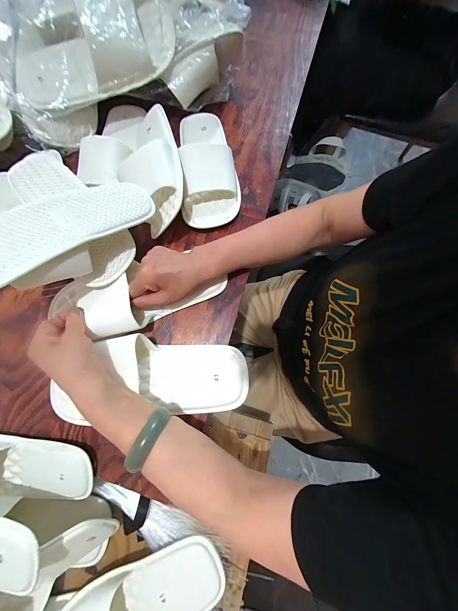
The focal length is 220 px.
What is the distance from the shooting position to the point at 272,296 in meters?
0.497

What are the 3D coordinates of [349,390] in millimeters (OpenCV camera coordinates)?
(125, 88, 227)

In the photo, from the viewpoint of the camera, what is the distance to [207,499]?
213 millimetres

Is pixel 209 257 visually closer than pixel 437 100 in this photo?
Yes

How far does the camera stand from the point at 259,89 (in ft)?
1.453

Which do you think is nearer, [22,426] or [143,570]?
[143,570]

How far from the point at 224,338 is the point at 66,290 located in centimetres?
25.4

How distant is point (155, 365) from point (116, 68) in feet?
1.526

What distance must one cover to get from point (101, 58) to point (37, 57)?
11.4cm

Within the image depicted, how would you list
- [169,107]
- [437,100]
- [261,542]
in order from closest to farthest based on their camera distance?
[261,542], [169,107], [437,100]

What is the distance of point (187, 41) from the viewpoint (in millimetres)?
351

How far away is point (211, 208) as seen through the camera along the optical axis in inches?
14.59

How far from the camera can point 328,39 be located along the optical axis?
637mm

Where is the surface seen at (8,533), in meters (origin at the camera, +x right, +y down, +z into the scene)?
(-0.233, 0.241, 0.231)

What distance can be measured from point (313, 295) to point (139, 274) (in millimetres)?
246

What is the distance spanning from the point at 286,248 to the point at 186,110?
1.097 ft

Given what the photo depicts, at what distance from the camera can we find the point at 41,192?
32.1 cm

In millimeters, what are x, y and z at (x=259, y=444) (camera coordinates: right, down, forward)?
(47, 217, 340)

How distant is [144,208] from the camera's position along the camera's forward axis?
11.87 inches

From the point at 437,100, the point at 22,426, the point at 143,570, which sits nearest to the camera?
the point at 143,570

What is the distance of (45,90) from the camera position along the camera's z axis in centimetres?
36.5

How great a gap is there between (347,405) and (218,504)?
0.161 meters

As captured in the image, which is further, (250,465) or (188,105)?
(188,105)
